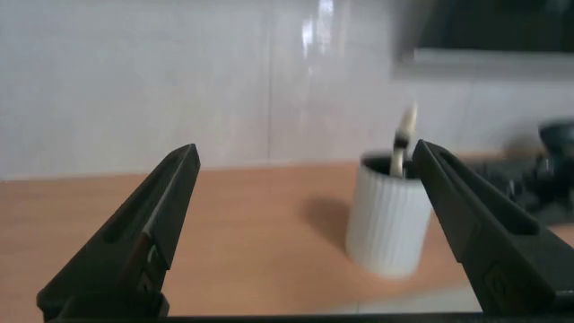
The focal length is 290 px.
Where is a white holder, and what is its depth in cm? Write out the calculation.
Location: (391, 209)
Endpoints: (351, 210), (427, 223)
Size in pixels = √((427 − 351)² + (223 − 210)²) = 77 px
Physical size ≈ 12.7 cm
Distance from the camera = focal length × physical size ÷ size in pixels = 290 × 12.7 ÷ 77 = 47.8 cm
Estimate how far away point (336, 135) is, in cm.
101.7
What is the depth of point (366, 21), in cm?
88.5
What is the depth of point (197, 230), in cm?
62.2
